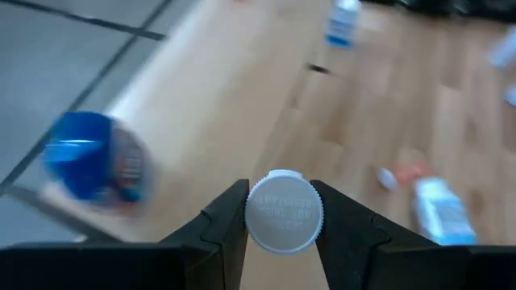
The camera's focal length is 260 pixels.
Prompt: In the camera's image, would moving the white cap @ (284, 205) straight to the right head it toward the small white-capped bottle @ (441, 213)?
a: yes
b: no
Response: a

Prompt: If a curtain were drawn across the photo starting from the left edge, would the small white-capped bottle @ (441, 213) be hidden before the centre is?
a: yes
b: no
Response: b

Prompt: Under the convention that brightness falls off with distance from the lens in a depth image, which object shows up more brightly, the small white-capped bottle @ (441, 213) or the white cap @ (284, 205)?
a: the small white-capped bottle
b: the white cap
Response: b

